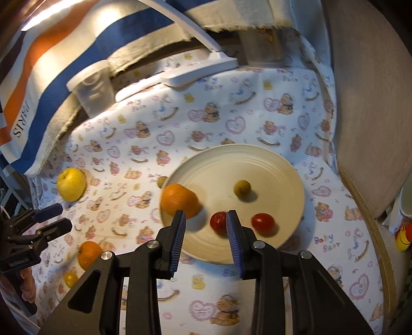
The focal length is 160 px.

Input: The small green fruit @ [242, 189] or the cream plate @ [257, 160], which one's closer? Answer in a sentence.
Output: Looking at the cream plate @ [257, 160] and the small green fruit @ [242, 189], the camera sits closer to the small green fruit.
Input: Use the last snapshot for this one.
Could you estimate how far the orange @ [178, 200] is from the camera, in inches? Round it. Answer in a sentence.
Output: The estimated depth of the orange @ [178, 200] from the camera is 7 inches.
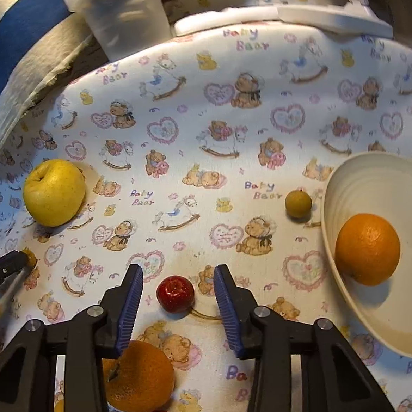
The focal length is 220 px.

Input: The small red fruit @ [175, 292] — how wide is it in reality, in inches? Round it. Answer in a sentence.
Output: The true width of the small red fruit @ [175, 292] is 1 inch.
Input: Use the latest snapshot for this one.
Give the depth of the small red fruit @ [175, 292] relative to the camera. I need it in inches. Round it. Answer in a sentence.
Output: The small red fruit @ [175, 292] lies at roughly 5 inches from the camera.
